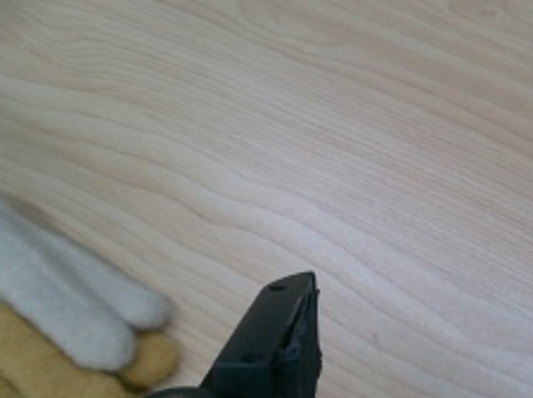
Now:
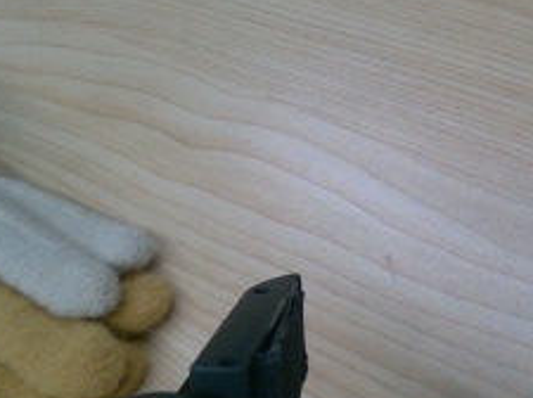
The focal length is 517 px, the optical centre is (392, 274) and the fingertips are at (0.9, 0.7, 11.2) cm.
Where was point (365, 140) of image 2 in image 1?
[361, 234]
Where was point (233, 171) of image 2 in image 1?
[246, 248]
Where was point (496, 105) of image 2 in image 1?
[469, 215]
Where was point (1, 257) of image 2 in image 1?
[40, 308]
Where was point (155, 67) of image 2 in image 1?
[181, 147]
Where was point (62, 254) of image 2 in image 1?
[91, 312]
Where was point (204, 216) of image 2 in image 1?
[220, 286]
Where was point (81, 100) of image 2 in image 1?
[112, 169]
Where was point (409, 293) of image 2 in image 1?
[391, 366]
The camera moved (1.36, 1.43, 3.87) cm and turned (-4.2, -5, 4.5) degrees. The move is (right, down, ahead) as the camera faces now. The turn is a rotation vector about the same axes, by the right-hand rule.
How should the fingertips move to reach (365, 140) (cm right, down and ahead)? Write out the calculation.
In image 1: (361, 234)
Lens distortion: small
With the camera's turn undone = (361, 234) rotated by (4.2, 5, -4.5) degrees = (402, 197)
Parallax in y = 197 − 140 = 57 px
Pixels from centre = 197 − 274 = -77 px
Depth = (focal length × move down − pixels from centre × move ahead) / parallax = (517 × 1.43 − (-77) × 3.87) / 57 = (739.31 − (-297.99)) / 57 = 1037.3 / 57 = 18.2 cm
Right of the camera = (x − centre x) × depth / focal length = (365 − 392) × 18.2 / 517 = -1.0 cm
Down from the camera = (y − centre y) × depth / focal length = (140 − 274) × 18.2 / 517 = -4.7 cm
Offset = (right, down, depth) − fingertips = (-1.0, -4.7, 18.2) − (0.9, 0.7, 11.2) = (-1.9, -5.4, 7.0) cm
Between the fingers? no
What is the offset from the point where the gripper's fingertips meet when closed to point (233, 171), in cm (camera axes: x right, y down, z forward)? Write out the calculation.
In image 1: (246, 248)
Lens distortion: small
With the camera's turn undone = (246, 248) rotated by (4.2, 5, -4.5) degrees = (290, 220)
Parallax in x = 290 − 233 = 57 px
Pixels from centre = 290 − 392 = -102 px
Depth = (focal length × move right − pixels from centre × move ahead) / parallax = (517 × 1.36 − (-102) × 3.87) / 57 = (703.12 − (-394.74)) / 57 = 1097.86 / 57 = 19.3 cm
Right of the camera = (x − centre x) × depth / focal length = (233 − 392) × 19.3 / 517 = -5.9 cm
Down from the camera = (y − centre y) × depth / focal length = (171 − 274) × 19.3 / 517 = -3.8 cm
Offset = (right, down, depth) − fingertips = (-5.9, -3.8, 19.3) − (0.9, 0.7, 11.2) = (-6.8, -4.5, 8.1) cm
Between the fingers? no
